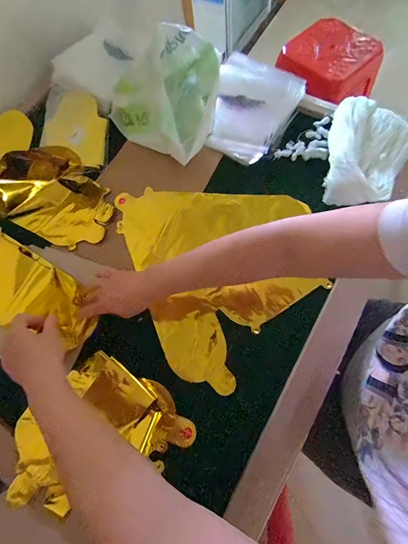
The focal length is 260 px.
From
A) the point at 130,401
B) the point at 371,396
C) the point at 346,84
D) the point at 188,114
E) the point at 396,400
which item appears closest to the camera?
the point at 396,400

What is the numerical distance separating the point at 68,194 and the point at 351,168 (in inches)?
23.35

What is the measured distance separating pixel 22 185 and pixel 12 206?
64 millimetres

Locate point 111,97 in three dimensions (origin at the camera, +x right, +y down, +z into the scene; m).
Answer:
(-0.210, -0.399, 0.594)

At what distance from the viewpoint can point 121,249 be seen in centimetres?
53.7

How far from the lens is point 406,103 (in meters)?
0.483

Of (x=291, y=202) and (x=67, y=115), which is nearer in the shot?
(x=291, y=202)

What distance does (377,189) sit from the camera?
487mm

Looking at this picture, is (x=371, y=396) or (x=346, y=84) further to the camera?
(x=346, y=84)

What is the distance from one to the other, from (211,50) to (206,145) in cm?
18.4

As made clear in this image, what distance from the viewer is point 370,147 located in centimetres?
51.3

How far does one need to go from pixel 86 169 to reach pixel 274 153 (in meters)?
0.428

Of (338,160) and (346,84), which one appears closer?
(338,160)

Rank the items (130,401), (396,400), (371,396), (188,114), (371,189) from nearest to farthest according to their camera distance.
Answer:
(396,400) → (371,396) → (130,401) → (371,189) → (188,114)

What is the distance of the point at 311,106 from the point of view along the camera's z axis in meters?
0.614

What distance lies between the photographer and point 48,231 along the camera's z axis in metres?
0.576

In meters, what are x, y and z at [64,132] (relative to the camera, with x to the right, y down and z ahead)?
(-0.336, -0.335, 0.630)

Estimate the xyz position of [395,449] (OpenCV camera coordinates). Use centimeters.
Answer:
(17.5, 16.2, 24.5)

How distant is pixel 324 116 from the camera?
585 mm

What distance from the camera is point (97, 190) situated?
22.95 inches

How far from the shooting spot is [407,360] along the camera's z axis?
28.2 cm

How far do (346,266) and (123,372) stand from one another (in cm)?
38.0

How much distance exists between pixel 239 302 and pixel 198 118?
0.427m
